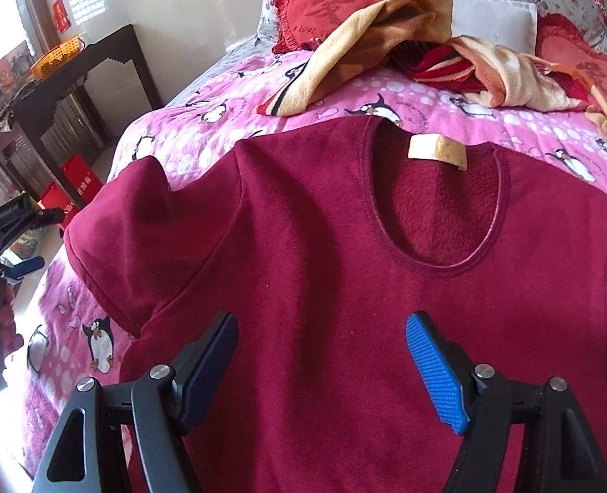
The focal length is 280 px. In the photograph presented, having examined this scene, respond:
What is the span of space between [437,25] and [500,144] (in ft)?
0.532

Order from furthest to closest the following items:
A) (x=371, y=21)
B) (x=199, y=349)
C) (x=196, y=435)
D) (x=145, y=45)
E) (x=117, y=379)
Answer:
1. (x=145, y=45)
2. (x=371, y=21)
3. (x=117, y=379)
4. (x=196, y=435)
5. (x=199, y=349)

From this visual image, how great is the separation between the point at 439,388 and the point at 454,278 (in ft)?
0.337

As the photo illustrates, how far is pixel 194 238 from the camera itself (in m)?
0.204

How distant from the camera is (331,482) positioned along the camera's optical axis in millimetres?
116

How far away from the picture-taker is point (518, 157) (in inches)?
6.04

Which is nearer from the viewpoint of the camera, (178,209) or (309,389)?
(309,389)

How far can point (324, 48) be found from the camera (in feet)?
0.744

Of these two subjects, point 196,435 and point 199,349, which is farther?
point 196,435

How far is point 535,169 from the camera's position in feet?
0.482

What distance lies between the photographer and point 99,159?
168.6cm

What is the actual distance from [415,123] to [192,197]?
0.667 feet

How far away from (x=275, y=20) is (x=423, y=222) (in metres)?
0.836

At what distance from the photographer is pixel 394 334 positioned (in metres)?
0.155

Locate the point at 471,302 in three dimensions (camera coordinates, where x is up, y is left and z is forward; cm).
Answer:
(-3.6, -10.4, 14.9)

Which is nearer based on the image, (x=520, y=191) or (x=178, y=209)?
(x=520, y=191)

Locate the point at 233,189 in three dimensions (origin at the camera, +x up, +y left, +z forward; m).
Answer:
(0.046, 0.057, 0.221)

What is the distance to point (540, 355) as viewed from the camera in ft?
0.386

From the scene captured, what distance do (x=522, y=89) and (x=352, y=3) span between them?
0.492 metres

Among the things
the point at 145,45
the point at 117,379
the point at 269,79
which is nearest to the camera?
the point at 117,379

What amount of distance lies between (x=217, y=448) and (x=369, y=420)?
0.311ft

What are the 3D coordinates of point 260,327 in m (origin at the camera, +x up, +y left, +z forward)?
(-0.050, 0.027, 0.167)

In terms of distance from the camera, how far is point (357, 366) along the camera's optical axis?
0.152m
